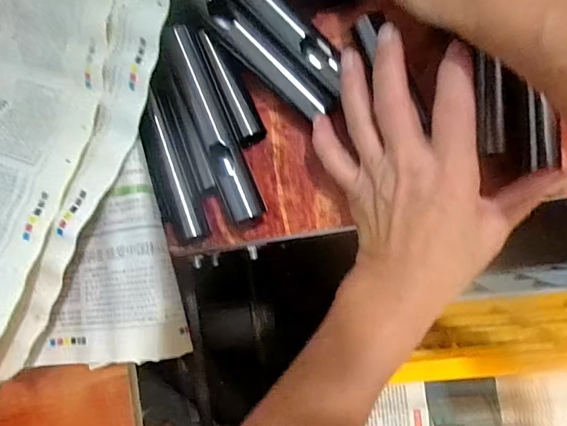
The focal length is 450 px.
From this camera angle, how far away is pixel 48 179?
28.9cm

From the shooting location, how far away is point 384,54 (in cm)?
26.1

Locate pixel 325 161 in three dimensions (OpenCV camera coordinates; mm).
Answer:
(27, -34, 292)

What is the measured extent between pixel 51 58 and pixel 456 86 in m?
0.260

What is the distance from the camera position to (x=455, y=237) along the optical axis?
0.830 feet

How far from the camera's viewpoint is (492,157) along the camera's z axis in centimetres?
29.5

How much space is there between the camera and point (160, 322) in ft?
0.936

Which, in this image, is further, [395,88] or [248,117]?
[248,117]

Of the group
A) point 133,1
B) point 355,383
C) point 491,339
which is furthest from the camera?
point 491,339

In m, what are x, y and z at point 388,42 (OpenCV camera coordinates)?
(0.061, -0.100, 0.262)

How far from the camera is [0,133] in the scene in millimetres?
302

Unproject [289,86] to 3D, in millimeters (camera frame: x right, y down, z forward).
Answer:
(4, -87, 310)

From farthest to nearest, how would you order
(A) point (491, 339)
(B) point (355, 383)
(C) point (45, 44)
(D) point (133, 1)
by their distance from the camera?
1. (A) point (491, 339)
2. (C) point (45, 44)
3. (D) point (133, 1)
4. (B) point (355, 383)

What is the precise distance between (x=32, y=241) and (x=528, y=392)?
1.479 ft

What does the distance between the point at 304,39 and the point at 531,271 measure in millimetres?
702

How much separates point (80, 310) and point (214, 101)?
0.558 ft

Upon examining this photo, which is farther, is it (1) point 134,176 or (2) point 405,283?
(1) point 134,176

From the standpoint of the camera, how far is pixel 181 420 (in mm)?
872

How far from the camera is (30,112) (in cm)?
30.4

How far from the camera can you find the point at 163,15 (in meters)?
0.267

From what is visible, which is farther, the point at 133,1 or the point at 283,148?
the point at 283,148

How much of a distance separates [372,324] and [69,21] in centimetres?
26.9

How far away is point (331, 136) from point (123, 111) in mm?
136
